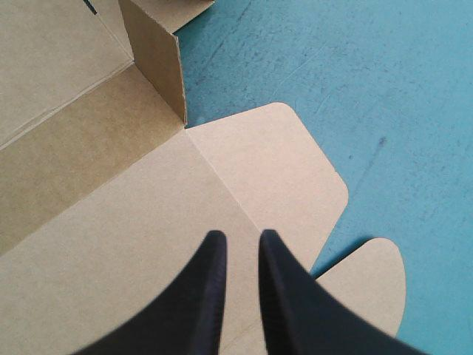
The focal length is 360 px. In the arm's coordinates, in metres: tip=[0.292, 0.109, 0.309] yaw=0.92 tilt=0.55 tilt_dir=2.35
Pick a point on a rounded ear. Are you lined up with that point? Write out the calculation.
Rounded ear: pixel (288, 163)
Spot straight below the gripper: (215, 236)
Offset right in the picture ~ 0.071 m
Offset up in the picture ~ 0.072 m
Picture right, in the arm's axes = (cos(yaw), sin(yaw)) = (cos(0.92), sin(0.92)) = (0.606, 0.796)
Picture up, in the arm's axes = (-sin(yaw), cos(yaw)) = (-0.796, 0.606)
Move = offset right * picture right + offset up * picture up = 0.071 * (0.606, 0.796) + 0.072 * (-0.796, 0.606) = (-0.014, 0.100) m
New position = tip + move = (0.292, 0.109) + (-0.014, 0.100) = (0.278, 0.209) m
Distance to move = sqrt((-0.014)**2 + 0.100**2) = 0.101 m
Lined up (within 0.02 m)? 0.101 >= 0.02, so no
